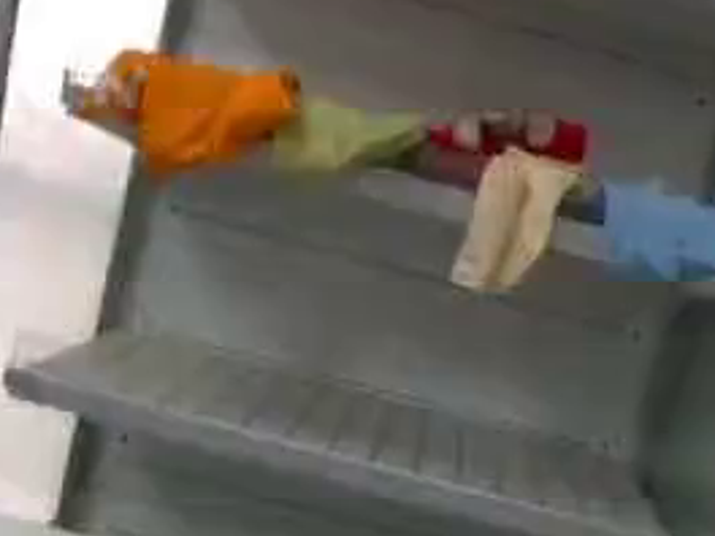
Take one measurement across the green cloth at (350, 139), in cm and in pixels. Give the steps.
Physical span ≈ 16.5 cm
Edges: (279, 131), (413, 147)
Span in the image = sqrt((413 - 279)^2 + (147 - 131)^2) = 135 px
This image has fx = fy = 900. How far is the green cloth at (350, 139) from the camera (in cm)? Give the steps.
Distance = focal length * physical span / span in the image = 900 * 16.5 / 135 = 110.0 cm
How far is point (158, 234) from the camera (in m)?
1.460
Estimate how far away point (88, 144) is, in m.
1.623
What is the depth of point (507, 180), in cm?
108.2
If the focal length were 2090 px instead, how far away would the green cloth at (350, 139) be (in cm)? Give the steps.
Distance = focal length * physical span / span in the image = 2090 * 16.5 / 135 = 255.4 cm
